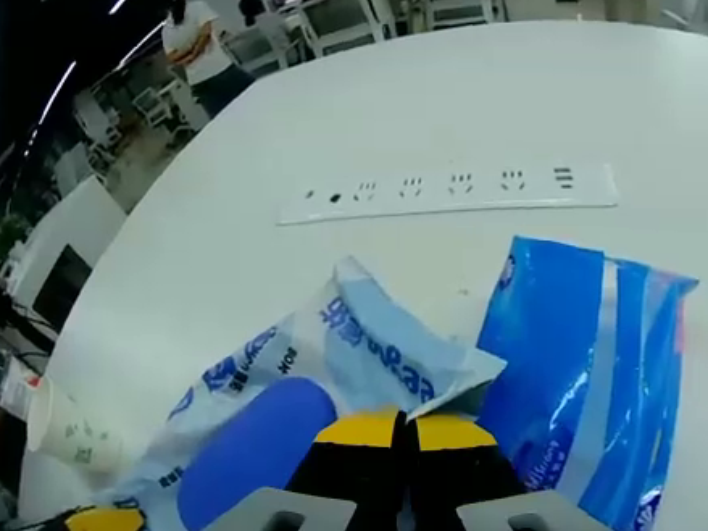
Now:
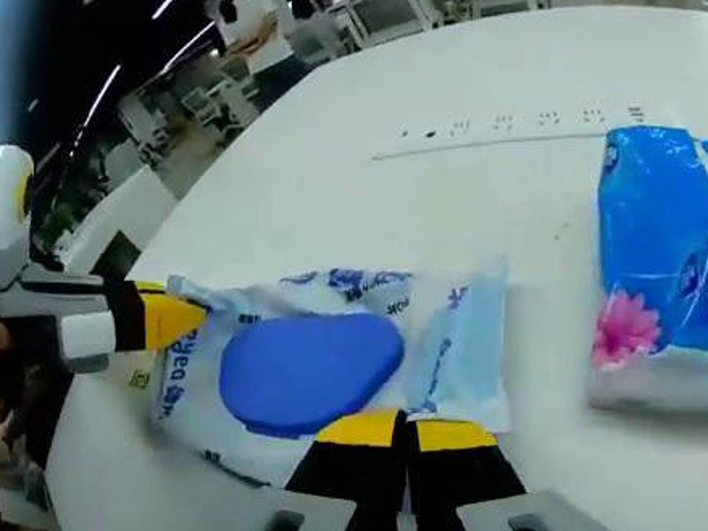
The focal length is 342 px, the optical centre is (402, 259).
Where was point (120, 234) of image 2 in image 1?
[68, 248]
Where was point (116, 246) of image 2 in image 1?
[66, 261]
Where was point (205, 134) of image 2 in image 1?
[156, 135]
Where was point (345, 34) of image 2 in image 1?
[297, 35]
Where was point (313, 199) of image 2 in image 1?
[220, 267]
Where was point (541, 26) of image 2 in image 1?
[486, 47]
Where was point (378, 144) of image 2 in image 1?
[285, 203]
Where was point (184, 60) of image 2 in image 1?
[139, 56]
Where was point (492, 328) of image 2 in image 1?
hidden
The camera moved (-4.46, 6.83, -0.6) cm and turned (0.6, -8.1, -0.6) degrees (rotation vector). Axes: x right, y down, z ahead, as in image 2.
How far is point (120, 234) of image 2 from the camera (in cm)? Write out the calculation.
Match in image 1: (68, 248)
Lens distortion: too large to triangulate
Estimated depth ≈ 137.2 cm
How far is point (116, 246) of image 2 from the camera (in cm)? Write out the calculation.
Match in image 1: (66, 261)
Lens distortion: too large to triangulate
Estimated depth ≈ 136.0 cm
